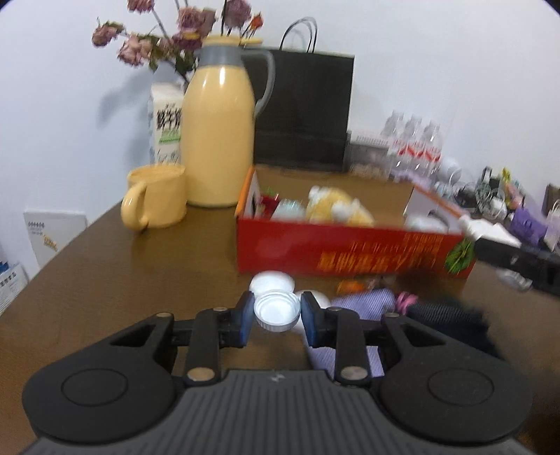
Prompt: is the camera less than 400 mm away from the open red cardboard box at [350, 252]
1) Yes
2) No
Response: 1

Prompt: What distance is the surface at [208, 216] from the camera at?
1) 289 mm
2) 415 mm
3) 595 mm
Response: 2

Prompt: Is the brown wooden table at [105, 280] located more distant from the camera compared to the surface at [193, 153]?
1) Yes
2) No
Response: 2

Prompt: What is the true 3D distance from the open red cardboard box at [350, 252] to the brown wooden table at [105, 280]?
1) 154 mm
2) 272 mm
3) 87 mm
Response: 2

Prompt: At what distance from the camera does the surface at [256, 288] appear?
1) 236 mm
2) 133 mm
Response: 1

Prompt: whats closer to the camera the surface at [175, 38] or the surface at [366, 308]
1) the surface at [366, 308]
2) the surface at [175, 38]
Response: 1

